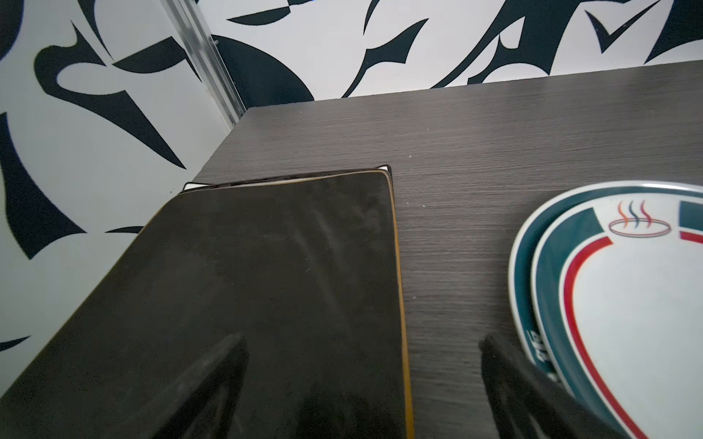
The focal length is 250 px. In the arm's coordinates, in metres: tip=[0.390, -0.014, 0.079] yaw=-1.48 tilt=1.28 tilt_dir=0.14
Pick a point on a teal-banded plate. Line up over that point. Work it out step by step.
Teal-banded plate: pixel (618, 258)
Where the gripper would land: (367, 375)
Gap right in the image ≈ 0.164 m
Gap up in the image ≈ 0.061 m
Image right, in the arm's axes = (cos(yaw), sin(yaw)) = (cos(-1.48), sin(-1.48)) = (0.091, -0.996)
Image up, in the arm's axes = (-sin(yaw), cos(yaw)) = (0.996, 0.091)
Move = gap right × image right + gap up × image up = 0.164 × (0.091, -0.996) + 0.061 × (0.996, 0.091) = (0.076, -0.158) m
New position = tip + move = (0.390, -0.014) + (0.076, -0.158) = (0.466, -0.172) m
Length of the move = √(0.076² + (-0.158)²) = 0.175 m
Already lined up (within 0.02 m)? 0.175 ≥ 0.02, so no
